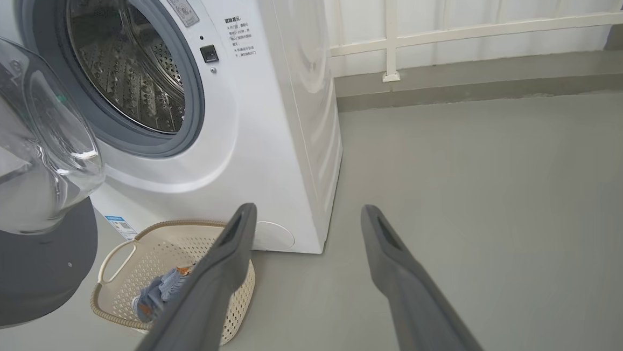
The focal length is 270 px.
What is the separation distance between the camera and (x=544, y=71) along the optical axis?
0.935 meters

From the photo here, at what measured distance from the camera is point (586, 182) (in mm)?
617

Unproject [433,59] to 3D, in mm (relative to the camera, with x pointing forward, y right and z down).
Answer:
(1123, 515, -488)

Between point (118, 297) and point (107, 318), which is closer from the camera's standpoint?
point (107, 318)

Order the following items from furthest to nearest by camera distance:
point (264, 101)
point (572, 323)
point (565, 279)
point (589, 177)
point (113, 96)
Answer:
point (589, 177) > point (113, 96) > point (565, 279) > point (572, 323) > point (264, 101)

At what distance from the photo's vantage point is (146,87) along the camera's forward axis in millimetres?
602

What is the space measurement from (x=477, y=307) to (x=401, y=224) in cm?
21.2

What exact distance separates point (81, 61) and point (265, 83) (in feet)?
1.359

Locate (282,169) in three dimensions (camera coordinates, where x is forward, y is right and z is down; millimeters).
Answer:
(440, -47, -9)

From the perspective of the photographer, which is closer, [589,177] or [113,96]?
[113,96]

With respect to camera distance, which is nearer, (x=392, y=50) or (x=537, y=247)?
(x=537, y=247)

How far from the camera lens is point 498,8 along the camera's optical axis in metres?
0.912

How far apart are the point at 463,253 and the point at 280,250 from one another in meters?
0.378

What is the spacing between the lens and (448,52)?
1109 mm

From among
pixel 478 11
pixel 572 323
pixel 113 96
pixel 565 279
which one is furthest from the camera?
pixel 478 11

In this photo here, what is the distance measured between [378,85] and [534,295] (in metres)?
0.841

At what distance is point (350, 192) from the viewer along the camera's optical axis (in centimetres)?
74.2

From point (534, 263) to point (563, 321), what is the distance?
0.107m

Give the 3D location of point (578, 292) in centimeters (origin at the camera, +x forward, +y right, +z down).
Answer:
(44.7, 44.8, 19.6)

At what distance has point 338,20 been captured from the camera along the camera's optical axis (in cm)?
101.4

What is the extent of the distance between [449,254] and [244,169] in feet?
1.438

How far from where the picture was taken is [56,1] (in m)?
0.370

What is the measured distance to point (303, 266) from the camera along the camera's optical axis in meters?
0.588
